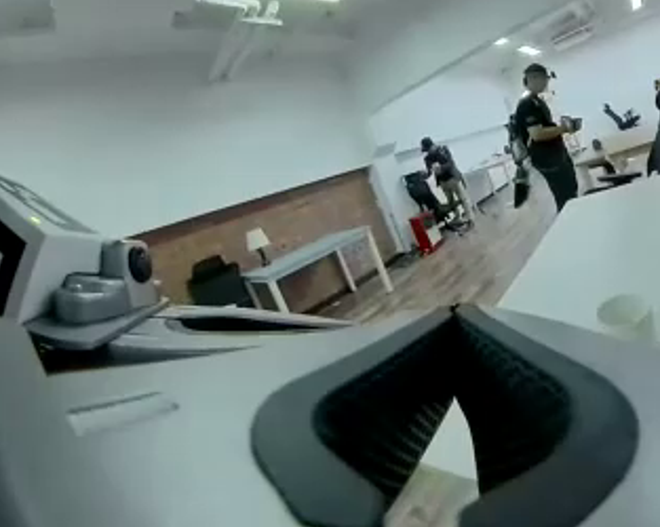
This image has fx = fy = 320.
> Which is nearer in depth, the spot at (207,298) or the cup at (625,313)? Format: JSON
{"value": "cup at (625,313)"}
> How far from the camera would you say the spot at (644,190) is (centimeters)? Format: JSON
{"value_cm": 71.3}
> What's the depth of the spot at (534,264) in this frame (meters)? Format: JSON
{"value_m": 0.755}
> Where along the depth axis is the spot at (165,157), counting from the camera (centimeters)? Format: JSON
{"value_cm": 302.0}
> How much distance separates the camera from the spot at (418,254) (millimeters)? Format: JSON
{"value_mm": 4303}
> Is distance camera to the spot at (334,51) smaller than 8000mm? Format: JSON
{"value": true}
